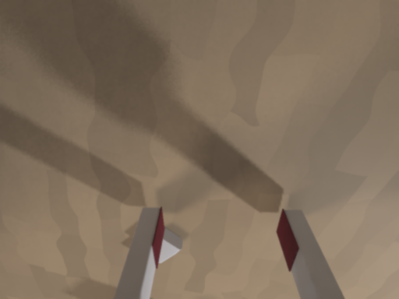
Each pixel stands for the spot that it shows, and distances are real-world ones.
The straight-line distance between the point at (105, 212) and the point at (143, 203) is 1.0 inches.
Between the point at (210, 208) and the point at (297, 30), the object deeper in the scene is the point at (210, 208).
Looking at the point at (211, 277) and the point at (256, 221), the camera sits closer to the point at (256, 221).
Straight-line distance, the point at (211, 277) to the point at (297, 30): 6.5 inches.
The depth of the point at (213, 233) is 5.6 inches.
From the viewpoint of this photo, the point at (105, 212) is 5.4 inches away.
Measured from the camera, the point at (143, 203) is 5.2 inches away.
